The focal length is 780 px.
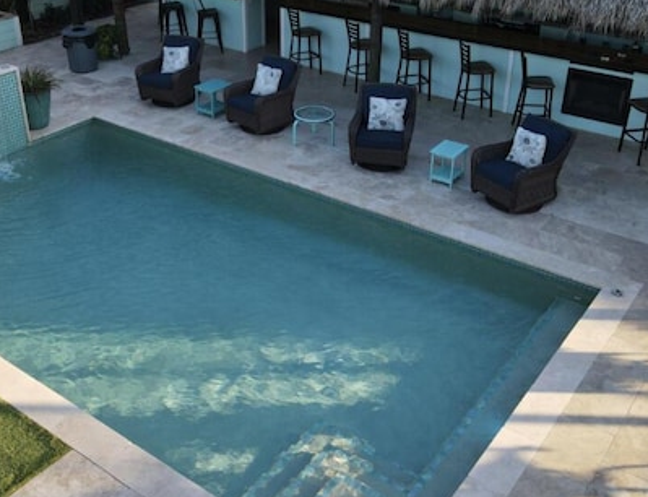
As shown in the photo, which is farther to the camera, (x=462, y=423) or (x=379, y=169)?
(x=379, y=169)

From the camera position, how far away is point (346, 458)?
648cm

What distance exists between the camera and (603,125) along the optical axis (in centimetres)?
1198

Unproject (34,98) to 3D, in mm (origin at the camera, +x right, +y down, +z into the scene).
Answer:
(-4425, -2298, 11599)

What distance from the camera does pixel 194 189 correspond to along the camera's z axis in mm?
10709

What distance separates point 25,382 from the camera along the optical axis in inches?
275

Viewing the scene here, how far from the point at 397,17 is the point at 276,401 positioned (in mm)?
8424

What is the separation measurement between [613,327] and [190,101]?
7.93 meters

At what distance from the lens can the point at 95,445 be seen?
6.34 meters

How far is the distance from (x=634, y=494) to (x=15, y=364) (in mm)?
5516

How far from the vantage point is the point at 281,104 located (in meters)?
11.8

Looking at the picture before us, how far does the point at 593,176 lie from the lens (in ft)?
35.3

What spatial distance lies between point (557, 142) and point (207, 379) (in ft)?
17.8

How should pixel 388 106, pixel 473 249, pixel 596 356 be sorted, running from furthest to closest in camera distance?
pixel 388 106, pixel 473 249, pixel 596 356

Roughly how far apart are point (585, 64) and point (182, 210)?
6.35 m

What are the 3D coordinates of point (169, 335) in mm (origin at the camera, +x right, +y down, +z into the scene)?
(-1567, 876, 7875)

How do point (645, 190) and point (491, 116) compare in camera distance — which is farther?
point (491, 116)

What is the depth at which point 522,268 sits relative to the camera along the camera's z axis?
889 cm

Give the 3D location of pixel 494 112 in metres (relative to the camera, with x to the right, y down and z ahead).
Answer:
(2.81, -2.25, 12.79)

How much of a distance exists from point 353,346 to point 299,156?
421 cm

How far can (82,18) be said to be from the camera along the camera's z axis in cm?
1521

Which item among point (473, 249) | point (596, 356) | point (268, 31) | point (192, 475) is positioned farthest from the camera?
point (268, 31)

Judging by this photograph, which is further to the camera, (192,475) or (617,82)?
(617,82)
